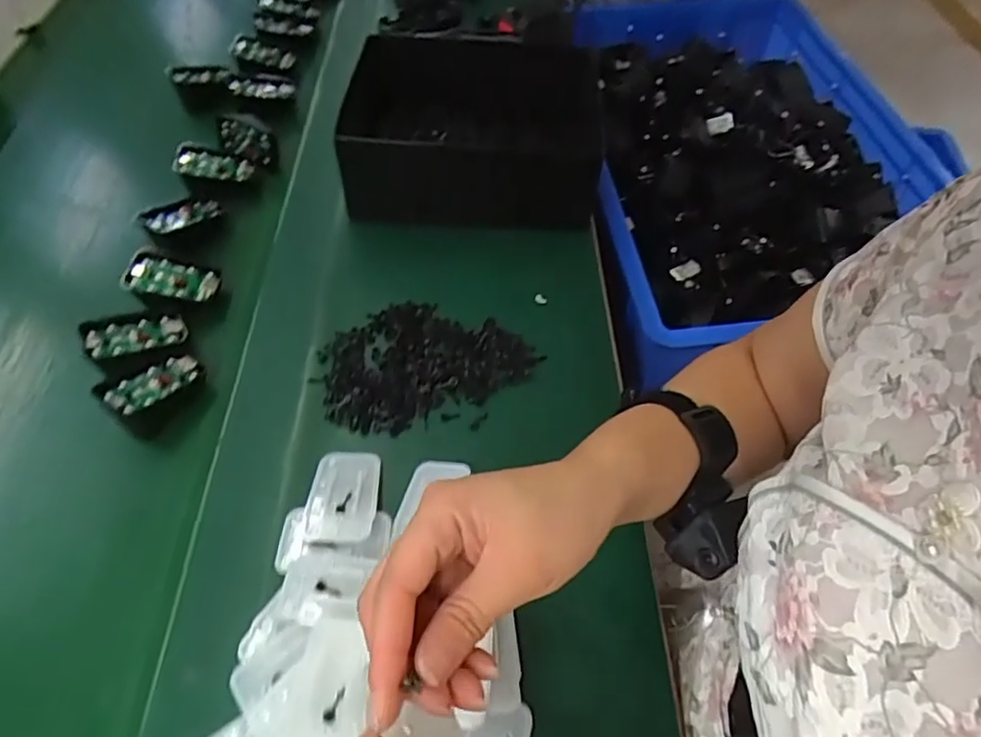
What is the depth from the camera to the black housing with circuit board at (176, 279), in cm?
51.8
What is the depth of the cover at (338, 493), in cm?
42.2
